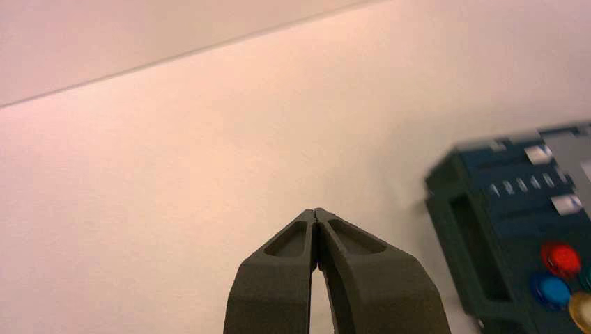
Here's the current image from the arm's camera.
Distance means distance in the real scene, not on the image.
If I drew a straight line from the point at column 28, row 68 to the point at column 247, row 205, how long would it be?
about 37.8 centimeters
the depth at the point at column 28, row 68?
about 43.2 centimeters
How much distance separates the camera from the point at column 306, row 176?
about 40.8 centimeters
Depth estimate for the point at column 256, row 229, please.
about 38.0 centimeters
Please estimate how far the point at column 256, row 229 lies from the point at column 48, row 132.
about 35.2 centimeters
How far from the camera would you say the point at column 247, row 205 is?
about 39.3 centimeters
Can you tell me which is farther away, the point at column 464, row 202 or the point at column 48, row 132?
the point at column 48, row 132
What's the distance between the point at column 464, row 202 and the point at column 248, row 52?
about 39.0 centimeters
